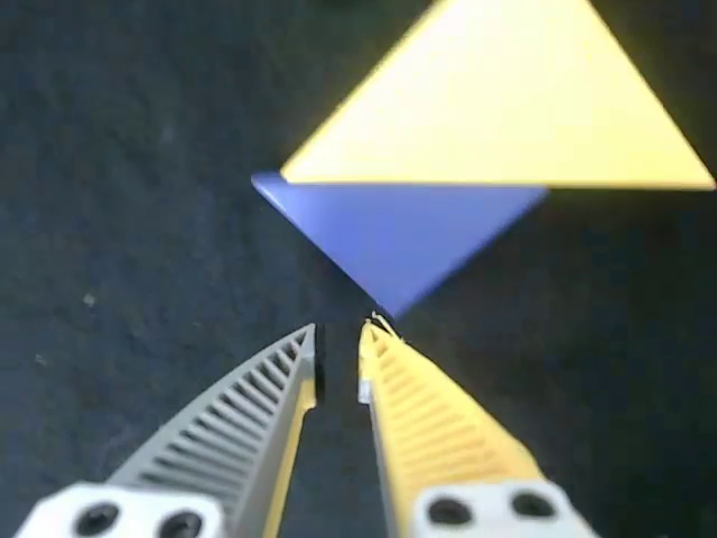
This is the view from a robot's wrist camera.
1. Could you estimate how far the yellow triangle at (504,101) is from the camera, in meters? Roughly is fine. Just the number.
0.12
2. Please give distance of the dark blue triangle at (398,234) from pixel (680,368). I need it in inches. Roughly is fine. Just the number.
4
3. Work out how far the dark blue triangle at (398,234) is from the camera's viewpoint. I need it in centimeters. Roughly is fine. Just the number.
13
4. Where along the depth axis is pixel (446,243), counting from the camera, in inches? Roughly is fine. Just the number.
5
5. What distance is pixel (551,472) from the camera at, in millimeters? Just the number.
161
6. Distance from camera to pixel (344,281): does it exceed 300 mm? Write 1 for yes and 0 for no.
0
